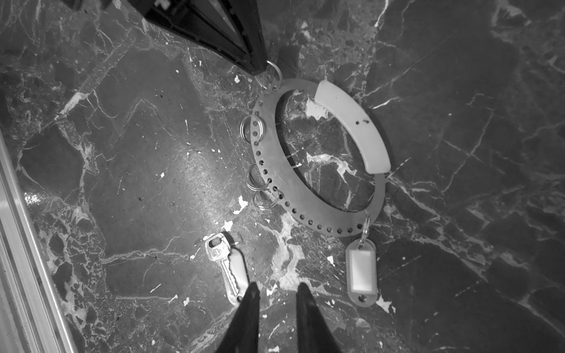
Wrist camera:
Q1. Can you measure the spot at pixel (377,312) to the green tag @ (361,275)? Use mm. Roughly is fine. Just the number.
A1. 32

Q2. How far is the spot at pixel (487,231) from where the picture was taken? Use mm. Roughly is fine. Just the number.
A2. 144

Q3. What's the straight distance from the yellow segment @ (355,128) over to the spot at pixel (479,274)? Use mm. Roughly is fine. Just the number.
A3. 134

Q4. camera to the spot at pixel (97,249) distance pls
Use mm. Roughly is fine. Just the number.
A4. 214

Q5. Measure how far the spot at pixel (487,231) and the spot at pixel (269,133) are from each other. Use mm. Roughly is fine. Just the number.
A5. 179

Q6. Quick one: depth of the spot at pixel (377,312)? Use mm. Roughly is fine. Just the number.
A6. 158

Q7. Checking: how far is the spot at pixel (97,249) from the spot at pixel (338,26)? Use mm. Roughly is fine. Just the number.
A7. 315

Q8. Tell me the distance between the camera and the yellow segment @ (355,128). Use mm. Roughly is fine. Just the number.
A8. 156

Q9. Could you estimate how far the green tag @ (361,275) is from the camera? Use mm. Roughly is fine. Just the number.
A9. 155

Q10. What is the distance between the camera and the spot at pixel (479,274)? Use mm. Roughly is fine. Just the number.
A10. 145

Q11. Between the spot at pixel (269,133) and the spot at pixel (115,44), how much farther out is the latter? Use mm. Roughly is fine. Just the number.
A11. 37

